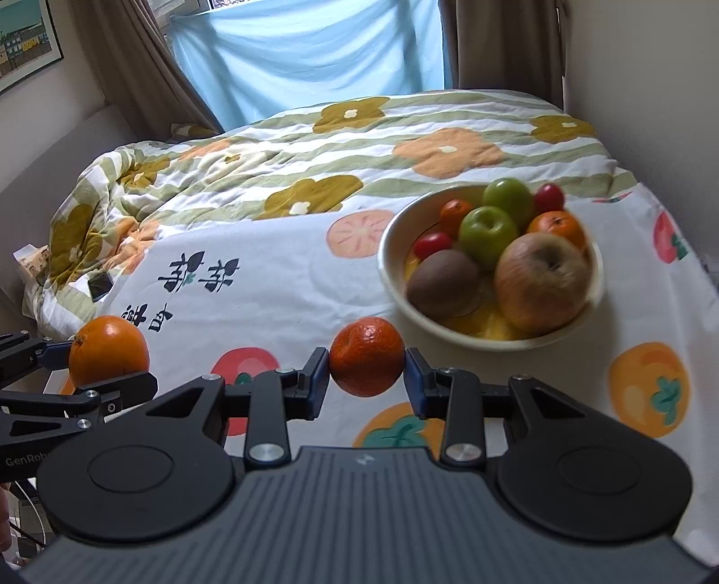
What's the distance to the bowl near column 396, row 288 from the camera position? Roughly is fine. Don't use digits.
twenty-six centimetres
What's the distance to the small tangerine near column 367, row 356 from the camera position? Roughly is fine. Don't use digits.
thirteen centimetres
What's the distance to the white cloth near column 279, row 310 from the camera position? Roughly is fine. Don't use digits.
thirty-one centimetres
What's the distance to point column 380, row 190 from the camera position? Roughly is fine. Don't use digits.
seventy-four centimetres
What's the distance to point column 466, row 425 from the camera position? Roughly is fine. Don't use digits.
seven centimetres
